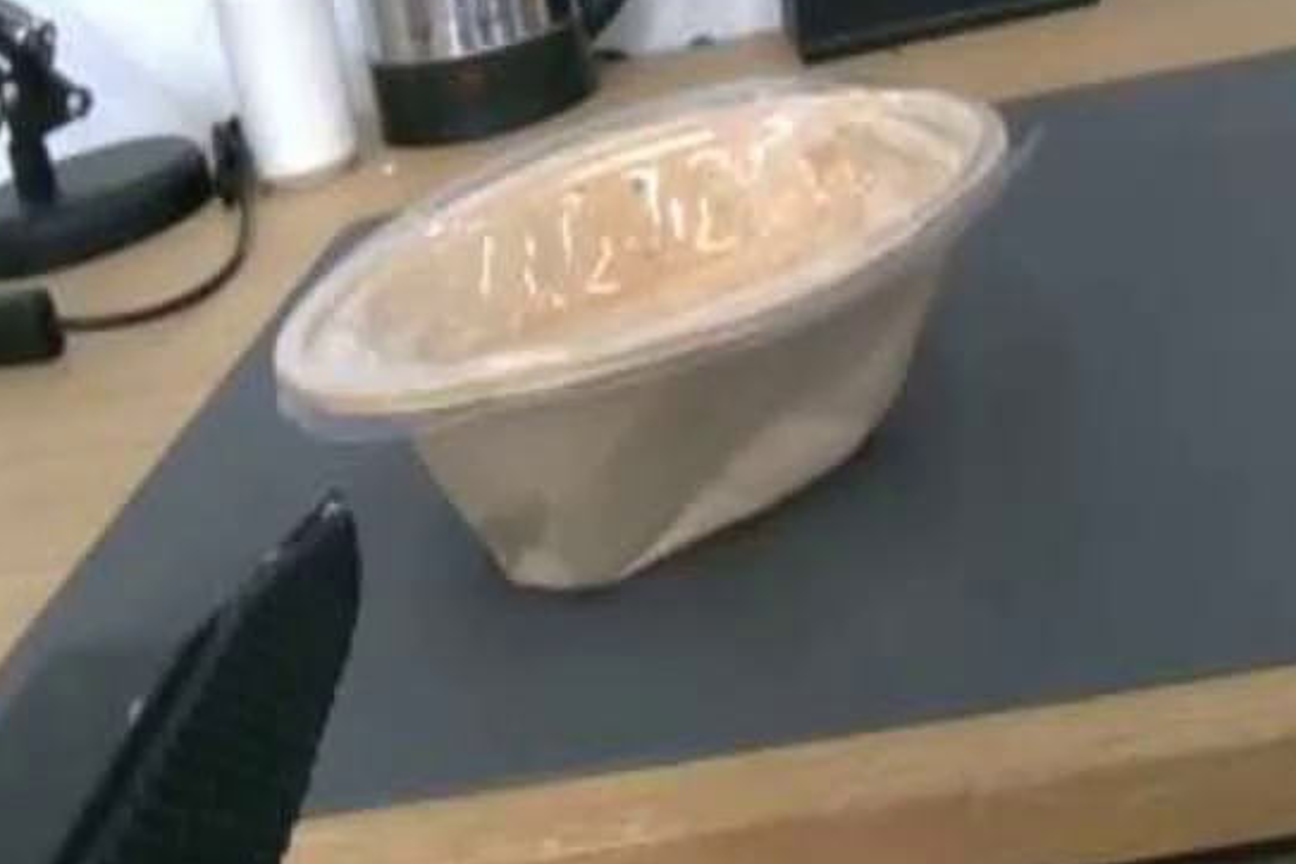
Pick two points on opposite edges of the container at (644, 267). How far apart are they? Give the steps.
Physical size ≈ 13.1 cm
Endpoints: (578, 129), (761, 509)
Apparent size = sqrt((761 - 578)^2 + (509 - 129)^2) = 422 px
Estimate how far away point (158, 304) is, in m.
0.587
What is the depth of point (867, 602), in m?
0.290
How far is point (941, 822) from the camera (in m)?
0.237
